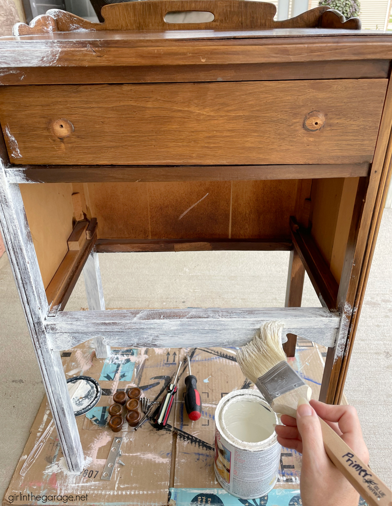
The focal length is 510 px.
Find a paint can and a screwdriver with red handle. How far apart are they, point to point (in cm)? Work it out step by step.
Paint can: pixel (246, 444), depth: about 79.5 cm
Screwdriver with red handle: pixel (192, 396), depth: about 99.1 cm
Offset in the image plane: about 8.6 cm
Depth offset = 99.1 - 79.5 = 19.6 cm
Straight-line distance = sqrt(offset in the image plane^2 + depth offset^2) = sqrt(8.6^2 + 19.6^2) = 21.4 cm
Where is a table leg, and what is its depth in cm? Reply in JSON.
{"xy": [95, 297], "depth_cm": 110.1}
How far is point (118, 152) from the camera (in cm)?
66.9
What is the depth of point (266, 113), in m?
0.645
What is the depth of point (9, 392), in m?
1.080
